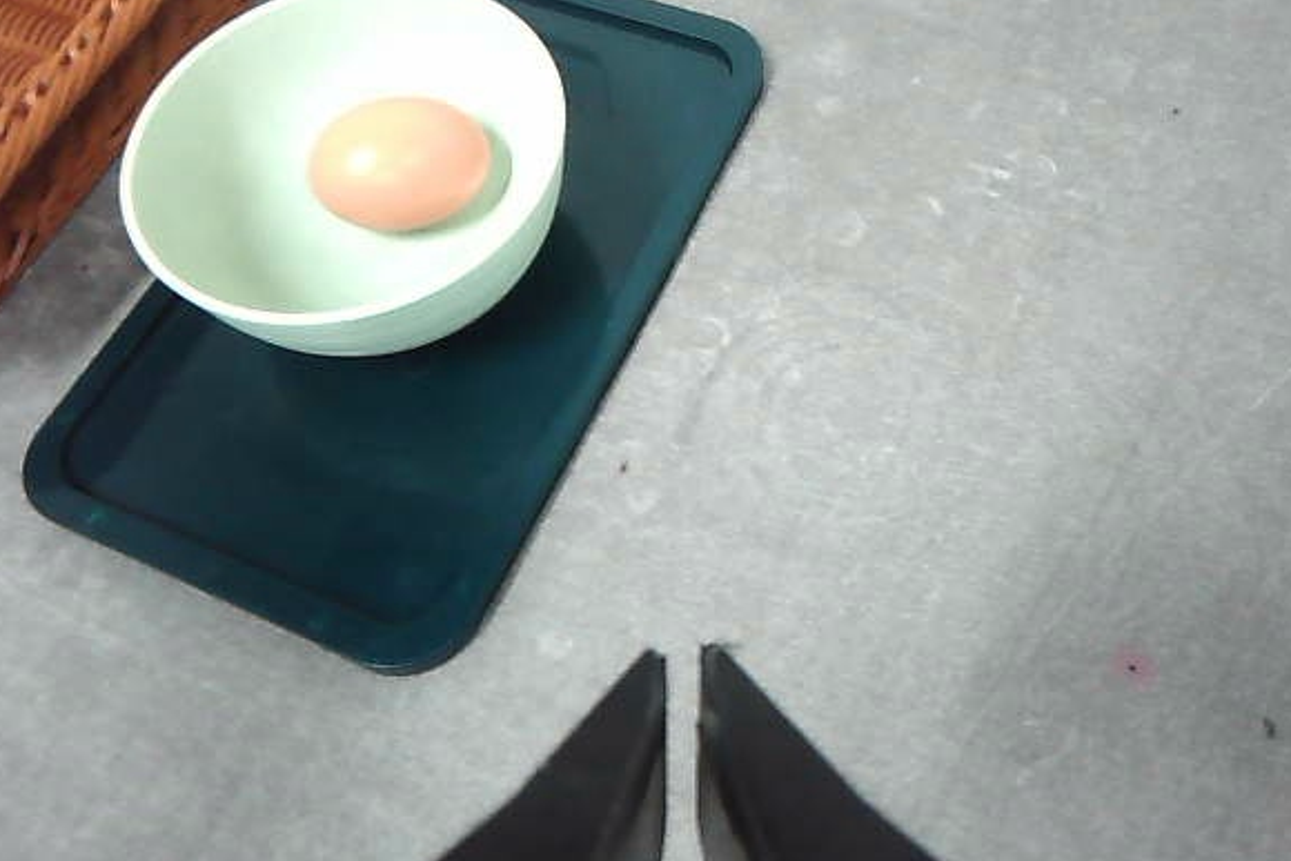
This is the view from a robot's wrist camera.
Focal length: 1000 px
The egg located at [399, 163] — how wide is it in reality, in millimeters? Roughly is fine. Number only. 60
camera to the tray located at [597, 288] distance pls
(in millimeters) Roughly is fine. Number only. 344
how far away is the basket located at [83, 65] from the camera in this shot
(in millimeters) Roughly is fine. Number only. 315
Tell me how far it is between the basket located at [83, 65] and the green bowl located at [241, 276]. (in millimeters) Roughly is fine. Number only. 81
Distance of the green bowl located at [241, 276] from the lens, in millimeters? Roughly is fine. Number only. 318
